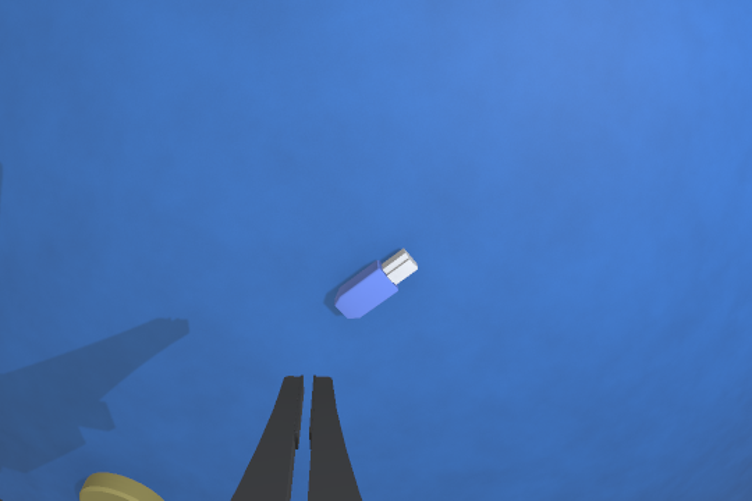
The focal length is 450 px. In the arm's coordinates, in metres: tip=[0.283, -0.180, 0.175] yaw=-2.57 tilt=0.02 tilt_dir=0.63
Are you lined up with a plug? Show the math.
Plug: pixel (373, 285)
Where the gripper would land: (324, 252)
Error right in the picture ≈ 0.026 m
Error up in the picture ≈ -0.013 m
Picture right, in the arm's axes = (cos(yaw), sin(yaw)) = (cos(-2.57), sin(-2.57)) = (-0.841, -0.541)
Picture up, in the arm's axes = (-sin(yaw), cos(yaw)) = (0.541, -0.841)
Move = error right · picture right + error up · picture up = 0.026 · (-0.841, -0.541) + (-0.013) · (0.541, -0.841) = (-0.029, -0.003) m
Target = tip + move = (0.283, -0.180) + (-0.029, -0.003) = (0.254, -0.183) m
Distance to move = √((-0.029)² + (-0.003)²) = 0.029 m
Lined up (within 0.02 m)? 0.029 ≥ 0.02, so no
